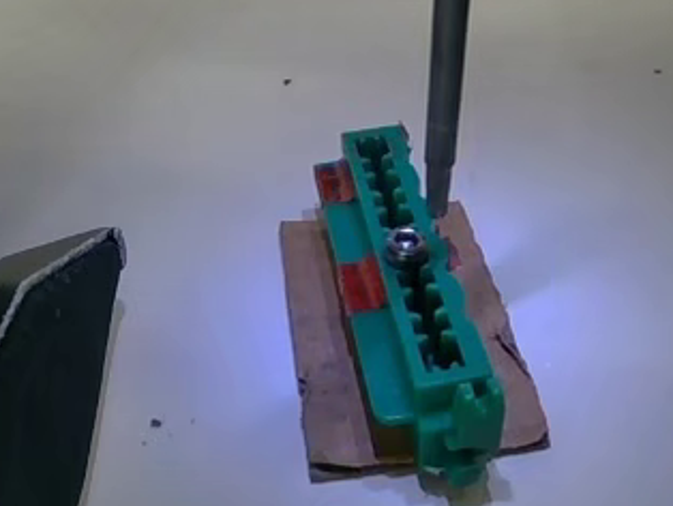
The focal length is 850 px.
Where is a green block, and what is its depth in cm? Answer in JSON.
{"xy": [427, 376], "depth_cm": 8.6}
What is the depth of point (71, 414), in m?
0.085
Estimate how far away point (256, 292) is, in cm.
11.4
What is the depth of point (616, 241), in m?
0.120
